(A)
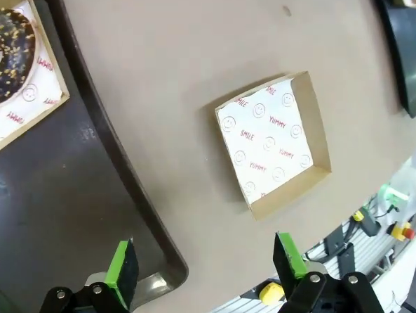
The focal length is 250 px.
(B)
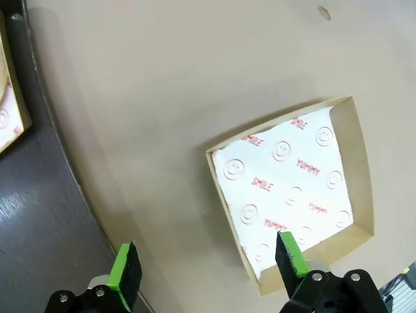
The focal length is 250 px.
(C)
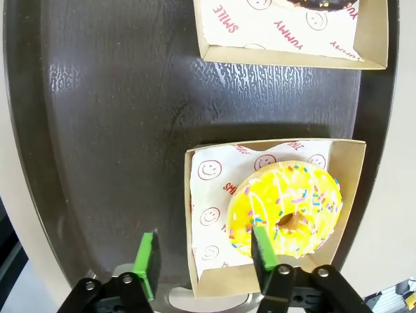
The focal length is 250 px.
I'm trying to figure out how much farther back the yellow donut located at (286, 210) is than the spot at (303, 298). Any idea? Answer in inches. about 3.3 in
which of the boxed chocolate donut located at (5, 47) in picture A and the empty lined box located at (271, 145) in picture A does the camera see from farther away the empty lined box
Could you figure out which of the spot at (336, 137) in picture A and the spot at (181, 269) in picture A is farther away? the spot at (336, 137) in picture A
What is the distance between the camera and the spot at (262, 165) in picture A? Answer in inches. about 12.4 in
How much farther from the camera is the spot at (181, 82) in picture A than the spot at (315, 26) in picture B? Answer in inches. 2.4 in
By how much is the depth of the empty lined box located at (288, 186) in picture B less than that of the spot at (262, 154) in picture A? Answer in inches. 3.6 in
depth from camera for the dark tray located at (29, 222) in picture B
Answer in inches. about 7.7 in
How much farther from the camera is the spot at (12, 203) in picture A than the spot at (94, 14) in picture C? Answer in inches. 2.9 in
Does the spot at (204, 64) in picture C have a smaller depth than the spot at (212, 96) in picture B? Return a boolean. true
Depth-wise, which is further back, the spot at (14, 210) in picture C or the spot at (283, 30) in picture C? the spot at (14, 210) in picture C
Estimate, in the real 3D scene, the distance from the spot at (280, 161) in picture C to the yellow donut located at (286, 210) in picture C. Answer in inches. about 1.4 in
